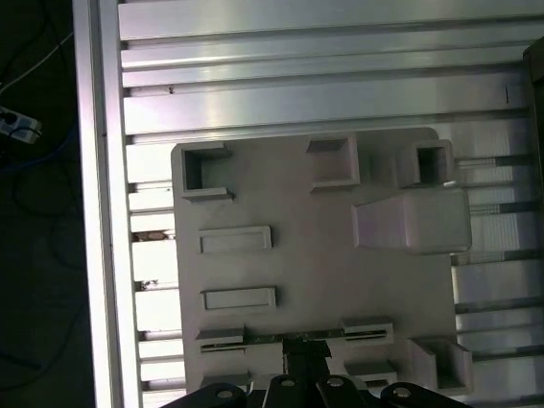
Operator: Tell me the distance from the viewpoint to the tray located at (301, 264). Use inches. Round it. Format: JSON
Robot: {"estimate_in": 12}
Operator: How much greater is the camera distance to the power strip located at (1, 124) than to the tapered block located at (412, 220)? Use inches. Round it. Format: JSON
Robot: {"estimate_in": 38}
Operator: Camera distance of the point at (132, 132)? Use inches. Round it. Format: JSON
Robot: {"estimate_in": 12}
Operator: Which is the more faraway one, the point at (35, 167) or the point at (295, 153)? Format: JSON
Robot: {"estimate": "point at (35, 167)"}
Operator: If you measured from the camera, would the point at (57, 37) or the point at (286, 23) be closer? Format: JSON
Robot: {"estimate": "point at (286, 23)"}
Operator: please estimate depth for the point at (543, 346)
Use inches. Round it. Format: JSON
Robot: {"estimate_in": 12}
